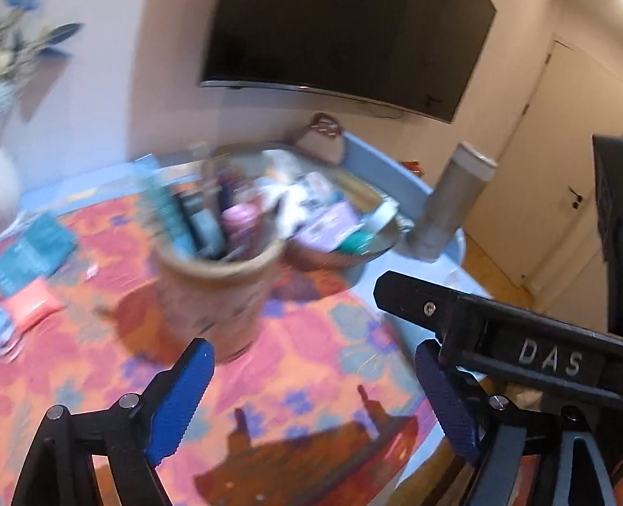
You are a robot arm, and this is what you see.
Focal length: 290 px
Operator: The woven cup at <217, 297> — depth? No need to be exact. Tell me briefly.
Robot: The woven cup at <217, 297> lies at roughly 175 millimetres from the camera.
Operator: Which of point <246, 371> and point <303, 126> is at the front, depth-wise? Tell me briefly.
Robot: Comparing point <246, 371> with point <303, 126>, the nearer to the camera is point <246, 371>.
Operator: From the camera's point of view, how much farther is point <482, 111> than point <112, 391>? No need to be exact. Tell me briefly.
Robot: From the viewpoint, point <482, 111> is farther than point <112, 391> by approximately 1099 millimetres.
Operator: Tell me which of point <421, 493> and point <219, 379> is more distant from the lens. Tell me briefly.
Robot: Comparing point <421, 493> with point <219, 379>, the object at greater depth is point <421, 493>.
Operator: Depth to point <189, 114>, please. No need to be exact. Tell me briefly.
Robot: The depth of point <189, 114> is 467 millimetres.
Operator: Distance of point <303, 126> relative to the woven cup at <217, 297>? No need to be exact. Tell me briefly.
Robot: The real-world distance between the woven cup at <217, 297> and point <303, 126> is approximately 614 millimetres.
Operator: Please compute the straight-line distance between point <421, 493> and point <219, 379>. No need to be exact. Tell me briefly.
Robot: Measured point to point, point <421, 493> and point <219, 379> are 1058 millimetres apart.
